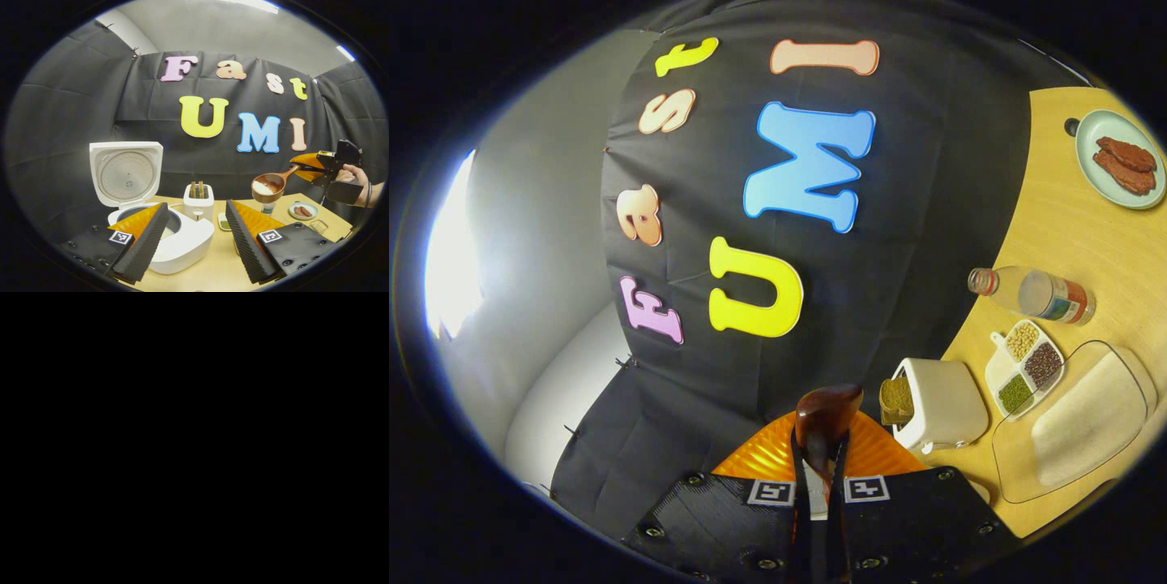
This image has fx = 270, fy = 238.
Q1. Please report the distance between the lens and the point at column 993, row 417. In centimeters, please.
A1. 31 centimeters

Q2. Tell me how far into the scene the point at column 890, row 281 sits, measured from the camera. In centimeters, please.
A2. 62 centimeters

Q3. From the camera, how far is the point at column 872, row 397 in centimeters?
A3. 77 centimeters

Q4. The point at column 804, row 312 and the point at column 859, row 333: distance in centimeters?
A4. 18 centimeters

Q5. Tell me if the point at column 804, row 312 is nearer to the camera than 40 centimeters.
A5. no

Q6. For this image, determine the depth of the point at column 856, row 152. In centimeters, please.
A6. 50 centimeters

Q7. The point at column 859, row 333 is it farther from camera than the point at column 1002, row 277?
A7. yes

